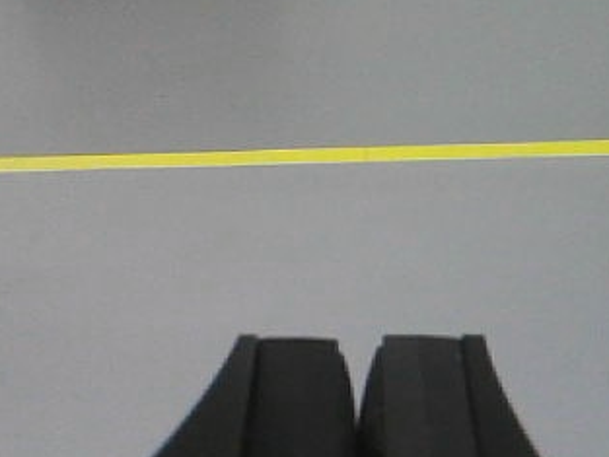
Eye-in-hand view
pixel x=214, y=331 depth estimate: 145.7 centimetres
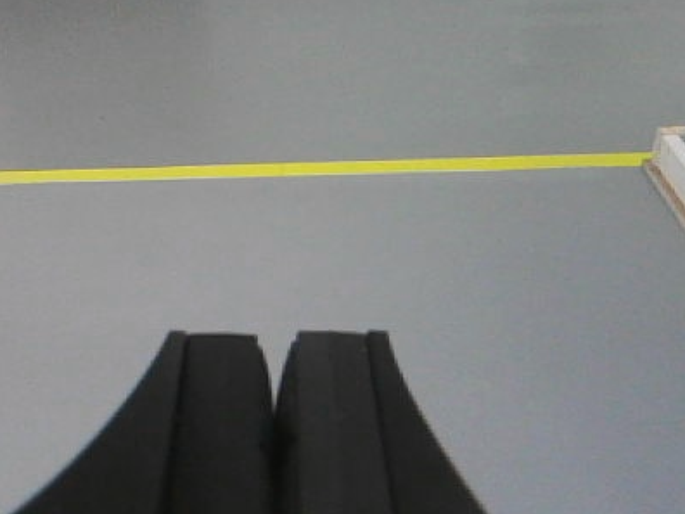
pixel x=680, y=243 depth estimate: 160.4 centimetres
